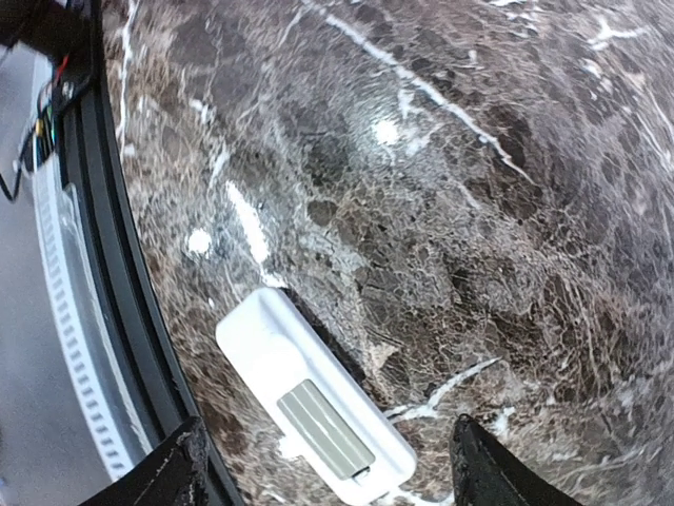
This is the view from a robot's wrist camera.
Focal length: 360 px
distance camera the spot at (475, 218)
Looks like 18.0 cm.
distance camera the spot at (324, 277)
Looks like 19.8 cm.
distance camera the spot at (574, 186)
Looks like 16.7 cm.
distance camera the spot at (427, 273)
Looks like 18.4 cm.
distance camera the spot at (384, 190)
Looks like 19.4 cm.
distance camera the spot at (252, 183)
Looks like 21.6 cm.
